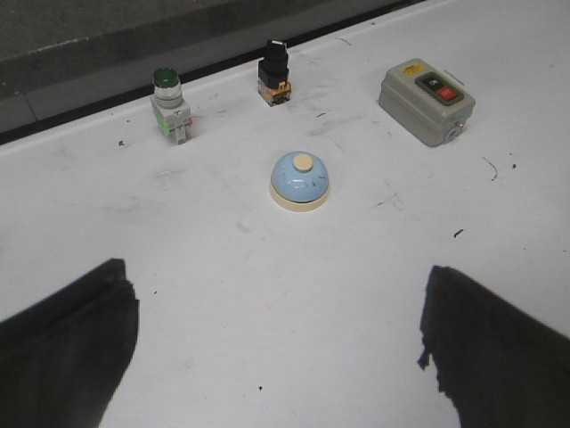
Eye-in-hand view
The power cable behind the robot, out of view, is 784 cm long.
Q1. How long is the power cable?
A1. The power cable is 784 cm long.

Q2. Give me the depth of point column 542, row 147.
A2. 52.7 centimeters

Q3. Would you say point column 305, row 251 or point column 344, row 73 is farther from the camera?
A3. point column 344, row 73

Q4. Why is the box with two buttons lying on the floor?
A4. It isn't on the floor; the box with two buttons is on the white table.

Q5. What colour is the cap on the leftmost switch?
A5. The cap on the leftmost switch is green.

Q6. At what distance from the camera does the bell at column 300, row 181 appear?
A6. 42.3 centimeters

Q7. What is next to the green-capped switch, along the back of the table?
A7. A black knob switch

